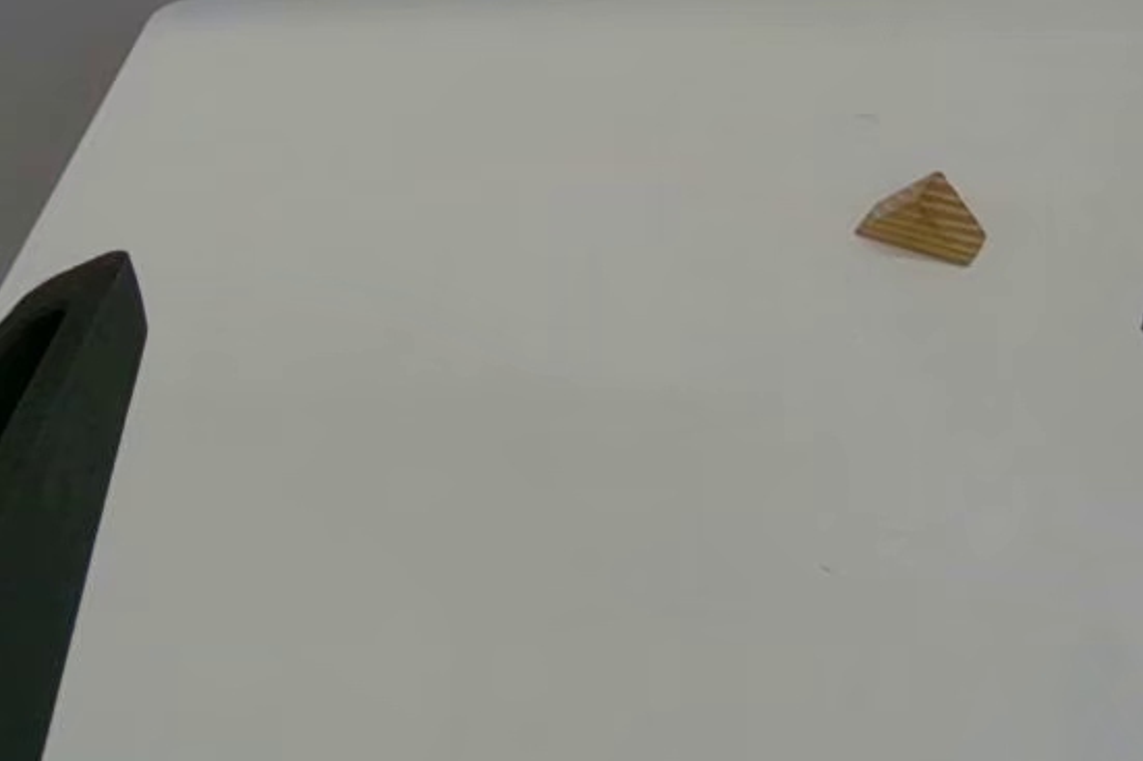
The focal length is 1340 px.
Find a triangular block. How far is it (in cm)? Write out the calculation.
Position in the image: (922, 218)
Edges: (883, 199), (981, 228)
Span in the image = sqrt((981 - 883)^2 + (228 - 199)^2) = 102 px
True span ≈ 4.0 cm
Depth = focal length * true span / span in the image = 1340 * 4.0 / 102 = 52.5 cm
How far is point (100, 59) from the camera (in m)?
0.76
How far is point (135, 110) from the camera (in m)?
0.63
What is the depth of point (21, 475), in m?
0.09
